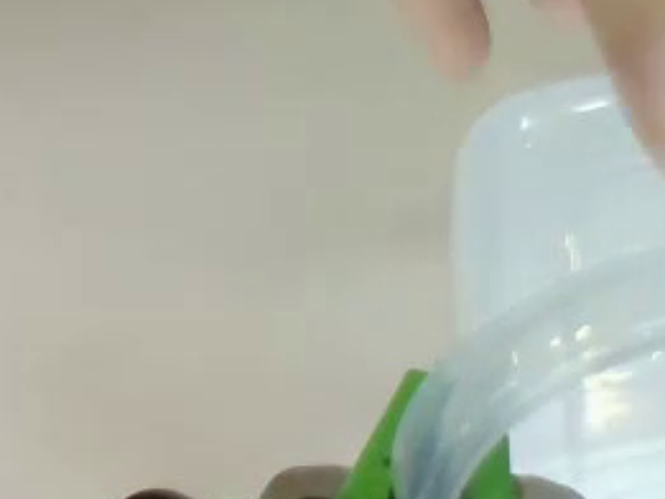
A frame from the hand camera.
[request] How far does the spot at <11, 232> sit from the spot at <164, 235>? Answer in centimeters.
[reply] 7.5 centimetres.
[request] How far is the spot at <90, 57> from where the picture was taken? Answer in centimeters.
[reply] 36.6 centimetres.
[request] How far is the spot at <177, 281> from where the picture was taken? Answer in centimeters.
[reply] 44.7 centimetres.
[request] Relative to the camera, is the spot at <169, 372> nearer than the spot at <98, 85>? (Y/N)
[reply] N.
